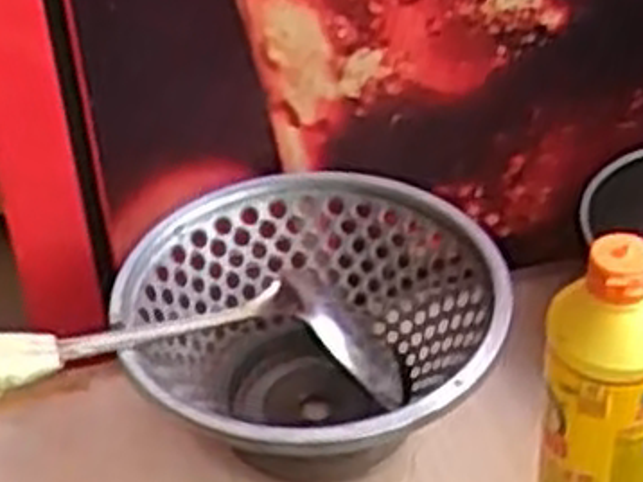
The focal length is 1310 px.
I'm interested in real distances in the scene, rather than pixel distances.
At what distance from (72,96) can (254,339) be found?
0.193 m

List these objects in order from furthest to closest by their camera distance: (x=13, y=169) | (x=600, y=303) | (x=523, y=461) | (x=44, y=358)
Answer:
(x=13, y=169) → (x=523, y=461) → (x=44, y=358) → (x=600, y=303)

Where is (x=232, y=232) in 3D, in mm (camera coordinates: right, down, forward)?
(-58, -5, 843)

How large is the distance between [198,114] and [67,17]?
4.14 inches

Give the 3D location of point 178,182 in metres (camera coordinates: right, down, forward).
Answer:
(-0.093, -0.038, 0.844)

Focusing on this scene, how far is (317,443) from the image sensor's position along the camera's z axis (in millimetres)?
674

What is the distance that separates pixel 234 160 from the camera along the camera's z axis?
0.837 meters

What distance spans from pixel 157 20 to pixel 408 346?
0.830ft

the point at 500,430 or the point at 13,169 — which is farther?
the point at 13,169

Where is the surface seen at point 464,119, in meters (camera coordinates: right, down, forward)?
(0.093, -0.079, 0.850)

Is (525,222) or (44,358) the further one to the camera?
(525,222)

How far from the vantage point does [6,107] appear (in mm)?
879

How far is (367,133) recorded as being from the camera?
0.855 meters

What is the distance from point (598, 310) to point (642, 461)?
0.299ft

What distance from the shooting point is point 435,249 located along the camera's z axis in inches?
32.55

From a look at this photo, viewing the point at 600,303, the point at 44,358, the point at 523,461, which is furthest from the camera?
the point at 523,461

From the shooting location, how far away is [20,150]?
89.6 cm

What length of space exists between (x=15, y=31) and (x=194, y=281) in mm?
200

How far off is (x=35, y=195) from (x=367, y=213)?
243mm

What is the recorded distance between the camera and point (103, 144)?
0.832 meters

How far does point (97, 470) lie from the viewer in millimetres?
811

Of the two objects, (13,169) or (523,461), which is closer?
(523,461)

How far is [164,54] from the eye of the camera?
2.598 ft
